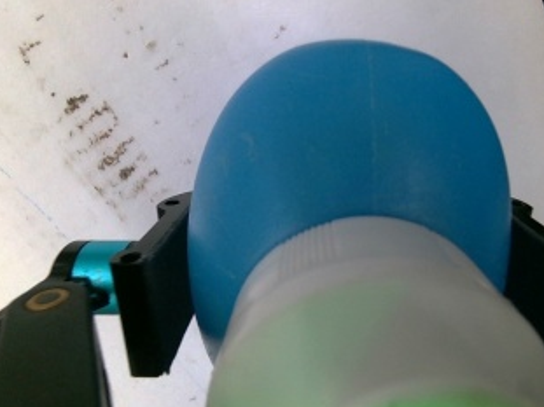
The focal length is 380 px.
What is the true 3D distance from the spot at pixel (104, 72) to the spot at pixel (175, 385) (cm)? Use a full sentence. Measured in 3D, the distance from the spot at pixel (104, 72) to the spot at pixel (175, 385) is 21.6 centimetres.
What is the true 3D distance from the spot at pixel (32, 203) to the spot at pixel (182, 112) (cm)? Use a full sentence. Measured in 3D, the distance from the spot at pixel (32, 203) to the spot at pixel (182, 112) is 11.2 centimetres.
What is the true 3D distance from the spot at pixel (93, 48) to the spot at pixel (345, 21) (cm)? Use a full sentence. Measured in 3D, the distance from the spot at pixel (93, 48) to the spot at pixel (345, 21) is 13.6 centimetres.
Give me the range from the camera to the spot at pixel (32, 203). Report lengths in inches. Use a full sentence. The spot at pixel (32, 203) lies at roughly 9.7 inches from the camera.
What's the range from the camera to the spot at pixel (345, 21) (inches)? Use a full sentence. Looking through the camera, the spot at pixel (345, 21) is about 7.8 inches away.
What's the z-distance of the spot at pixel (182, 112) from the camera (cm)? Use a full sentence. The camera sees the spot at pixel (182, 112) at a depth of 22.1 centimetres.
